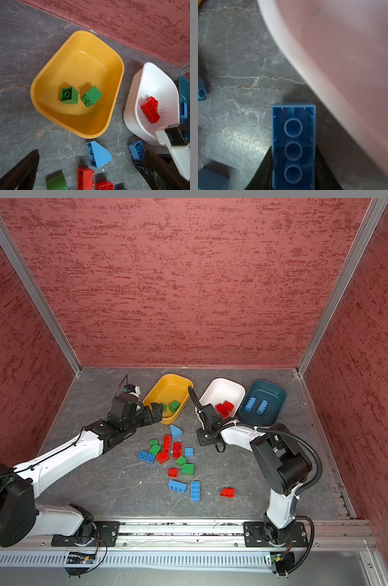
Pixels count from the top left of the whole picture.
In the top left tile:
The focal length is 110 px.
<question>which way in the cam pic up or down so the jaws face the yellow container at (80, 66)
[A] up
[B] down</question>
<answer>[A] up</answer>
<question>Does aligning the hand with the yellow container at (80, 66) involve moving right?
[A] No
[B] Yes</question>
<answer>[A] No</answer>
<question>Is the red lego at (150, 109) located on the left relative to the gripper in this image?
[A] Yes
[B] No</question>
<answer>[B] No</answer>
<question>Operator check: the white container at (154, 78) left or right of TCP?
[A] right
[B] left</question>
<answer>[A] right</answer>
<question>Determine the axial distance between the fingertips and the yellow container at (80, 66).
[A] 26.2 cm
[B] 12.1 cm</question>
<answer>[A] 26.2 cm</answer>
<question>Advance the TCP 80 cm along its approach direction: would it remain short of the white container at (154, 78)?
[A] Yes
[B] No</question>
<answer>[B] No</answer>
